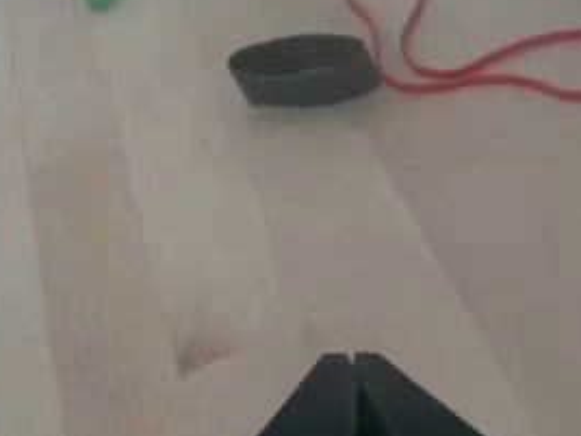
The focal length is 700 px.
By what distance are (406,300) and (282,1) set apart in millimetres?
168

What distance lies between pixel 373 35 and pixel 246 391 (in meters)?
0.156

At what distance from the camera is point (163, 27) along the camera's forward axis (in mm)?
350

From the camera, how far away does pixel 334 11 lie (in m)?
0.314

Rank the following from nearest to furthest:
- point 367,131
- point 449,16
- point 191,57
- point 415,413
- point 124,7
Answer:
point 415,413
point 367,131
point 449,16
point 191,57
point 124,7

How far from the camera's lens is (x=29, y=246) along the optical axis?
294 millimetres

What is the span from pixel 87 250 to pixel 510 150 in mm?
165

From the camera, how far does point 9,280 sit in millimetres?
286

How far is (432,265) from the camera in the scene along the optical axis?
0.749ft

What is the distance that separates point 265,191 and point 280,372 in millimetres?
75

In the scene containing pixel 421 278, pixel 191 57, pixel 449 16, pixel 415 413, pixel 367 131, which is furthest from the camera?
pixel 191 57

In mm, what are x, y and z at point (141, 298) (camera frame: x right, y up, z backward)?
(-55, -30, -259)

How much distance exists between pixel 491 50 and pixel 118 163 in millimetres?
158

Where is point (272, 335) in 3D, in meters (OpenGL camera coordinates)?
(-0.006, -0.039, -0.233)

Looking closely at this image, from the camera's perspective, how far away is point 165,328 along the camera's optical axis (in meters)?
0.248

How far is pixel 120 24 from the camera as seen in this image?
36.3 cm

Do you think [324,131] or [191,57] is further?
[191,57]

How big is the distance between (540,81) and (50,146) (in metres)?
0.212

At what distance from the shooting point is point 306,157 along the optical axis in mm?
273

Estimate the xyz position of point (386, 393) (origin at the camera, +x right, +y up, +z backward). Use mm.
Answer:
(12, -23, -90)

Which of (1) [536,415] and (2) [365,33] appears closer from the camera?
(1) [536,415]

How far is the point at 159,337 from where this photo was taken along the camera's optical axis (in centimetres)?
24.7

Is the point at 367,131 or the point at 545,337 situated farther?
the point at 367,131
